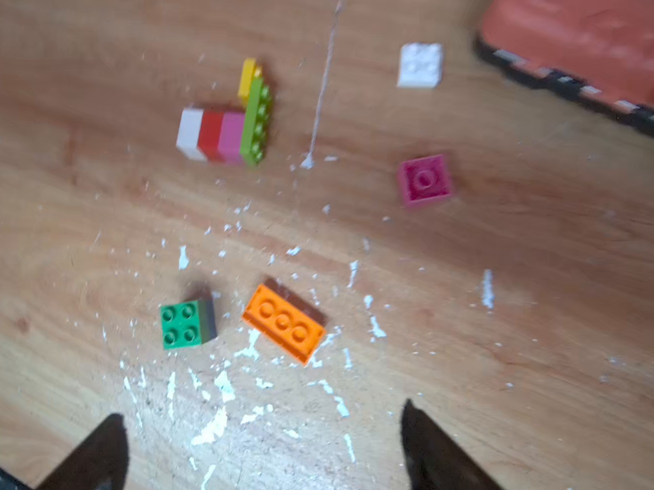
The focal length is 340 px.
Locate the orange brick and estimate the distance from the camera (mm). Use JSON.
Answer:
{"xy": [283, 322], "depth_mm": 280}

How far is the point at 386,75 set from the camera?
1.057ft

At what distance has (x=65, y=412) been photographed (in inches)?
10.66

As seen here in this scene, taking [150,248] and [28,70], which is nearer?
[150,248]

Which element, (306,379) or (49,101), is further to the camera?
(49,101)

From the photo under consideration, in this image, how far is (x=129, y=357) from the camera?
0.280 metres

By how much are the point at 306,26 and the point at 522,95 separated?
0.202 metres

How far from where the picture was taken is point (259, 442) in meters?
0.274

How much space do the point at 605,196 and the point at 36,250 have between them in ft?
1.665

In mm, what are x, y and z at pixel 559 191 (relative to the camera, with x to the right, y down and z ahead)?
(181, -41, 309)

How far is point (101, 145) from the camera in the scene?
30.8 cm

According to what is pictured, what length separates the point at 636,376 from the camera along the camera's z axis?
28.9cm

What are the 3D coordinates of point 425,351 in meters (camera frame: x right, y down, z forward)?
(0.074, 0.079, 0.288)

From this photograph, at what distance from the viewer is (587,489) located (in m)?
0.277

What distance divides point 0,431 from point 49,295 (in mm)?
124

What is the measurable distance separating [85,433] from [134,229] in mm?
177

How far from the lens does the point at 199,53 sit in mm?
324
